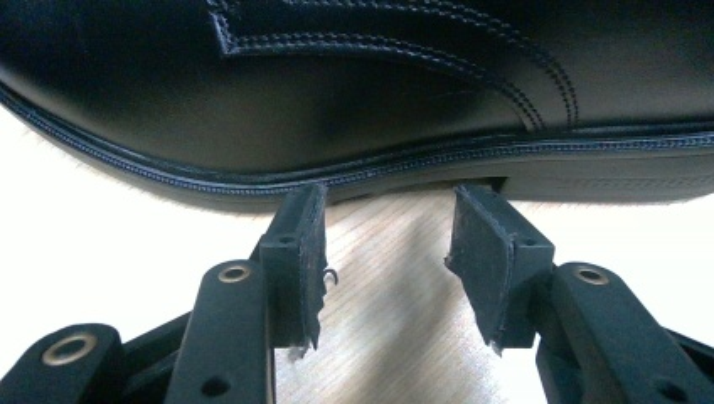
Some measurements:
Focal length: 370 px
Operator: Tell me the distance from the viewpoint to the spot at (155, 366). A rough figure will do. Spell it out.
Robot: six centimetres
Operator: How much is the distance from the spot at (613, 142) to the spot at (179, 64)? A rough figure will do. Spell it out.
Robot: thirteen centimetres
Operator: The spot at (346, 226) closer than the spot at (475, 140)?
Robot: no
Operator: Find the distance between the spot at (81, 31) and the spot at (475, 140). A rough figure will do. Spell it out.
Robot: twelve centimetres
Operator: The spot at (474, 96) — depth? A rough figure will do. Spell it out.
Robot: ten centimetres
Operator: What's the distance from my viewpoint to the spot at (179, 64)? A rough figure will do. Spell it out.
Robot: ten centimetres
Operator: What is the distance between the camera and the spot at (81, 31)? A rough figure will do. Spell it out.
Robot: ten centimetres
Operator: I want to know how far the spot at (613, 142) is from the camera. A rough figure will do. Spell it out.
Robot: eleven centimetres
